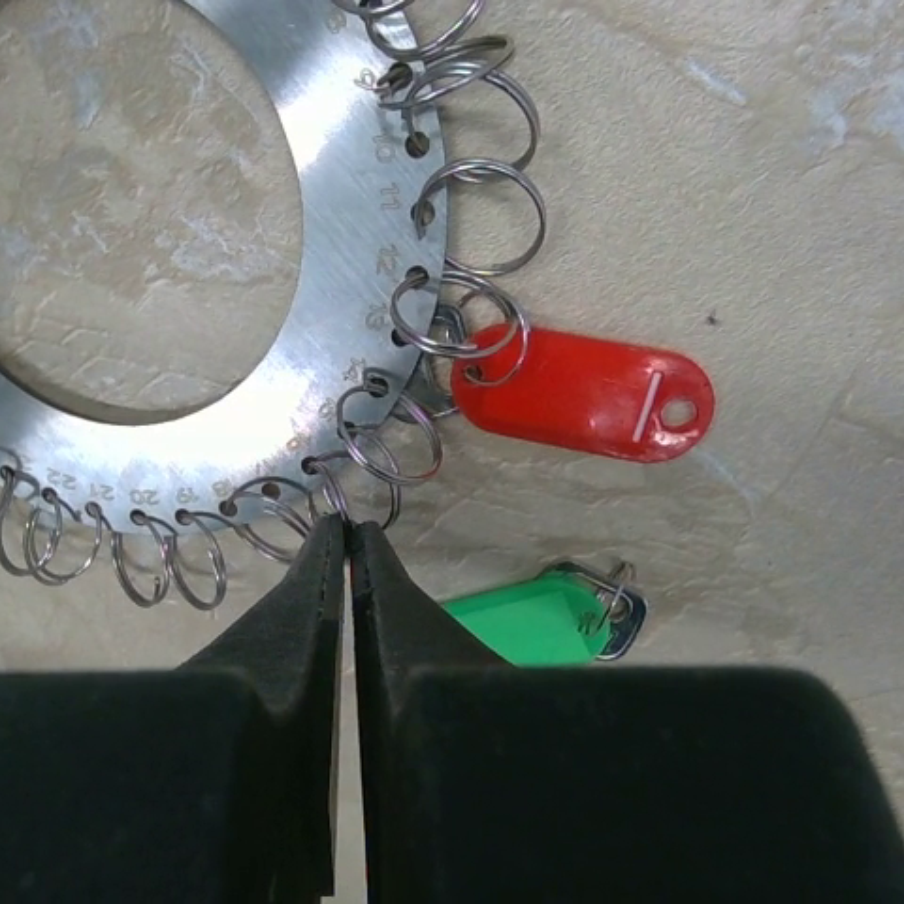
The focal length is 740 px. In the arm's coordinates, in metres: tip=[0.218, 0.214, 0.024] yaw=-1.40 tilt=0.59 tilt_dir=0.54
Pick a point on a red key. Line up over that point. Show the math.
Red key: at (599, 396)
Going straight down, the gripper lands at: (369, 511)
Offset right in the image ≈ 0.046 m
Offset up in the image ≈ 0.030 m
Image right, in the arm's axes = (cos(yaw), sin(yaw)) = (cos(-1.40), sin(-1.40)) = (0.170, -0.985)
Image up, in the arm's axes = (-sin(yaw), cos(yaw)) = (0.985, 0.170)
Move = offset right × image right + offset up × image up = 0.046 × (0.170, -0.985) + 0.030 × (0.985, 0.170) = (0.037, -0.040) m
Goal = tip + move = (0.218, 0.214) + (0.037, -0.040) = (0.255, 0.174) m
Length of the move = √(0.037² + (-0.040)²) = 0.054 m
Lined up already (within 0.02 m)? 0.054 ≥ 0.02, so no
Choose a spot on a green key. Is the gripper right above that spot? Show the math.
Green key: at (575, 616)
Going straight down, the gripper lands at: (369, 511)
Offset right in the image ≈ 0.045 m
Offset up in the image ≈ -0.019 m
Image right, in the arm's axes = (cos(yaw), sin(yaw)) = (cos(-1.40), sin(-1.40)) = (0.170, -0.985)
Image up, in the arm's axes = (-sin(yaw), cos(yaw)) = (0.985, 0.170)
Move = offset right × image right + offset up × image up = 0.045 × (0.170, -0.985) + (-0.019) × (0.985, 0.170) = (-0.011, -0.048) m
Goal = tip + move = (0.218, 0.214) + (-0.011, -0.048) = (0.207, 0.166) m
Length of the move = √((-0.011)² + (-0.048)²) = 0.049 m
Lined up (within 0.02 m)? 0.049 ≥ 0.02, so no
